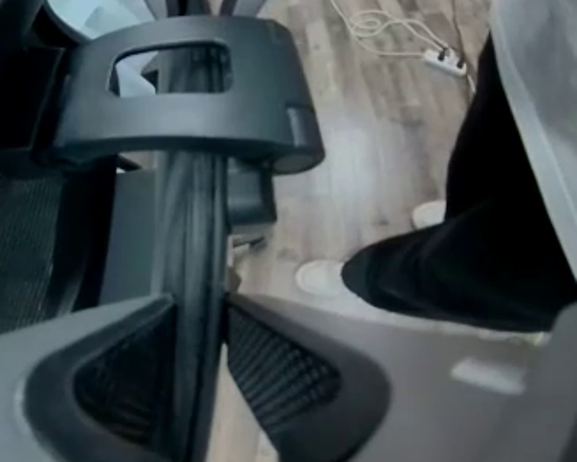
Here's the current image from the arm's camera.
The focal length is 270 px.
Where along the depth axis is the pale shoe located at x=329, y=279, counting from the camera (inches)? ~44.4 in.
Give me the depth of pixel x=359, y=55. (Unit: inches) ~48.8 in.
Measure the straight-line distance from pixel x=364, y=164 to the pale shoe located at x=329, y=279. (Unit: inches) ~19.3 in.
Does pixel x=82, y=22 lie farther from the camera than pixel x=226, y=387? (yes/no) No.
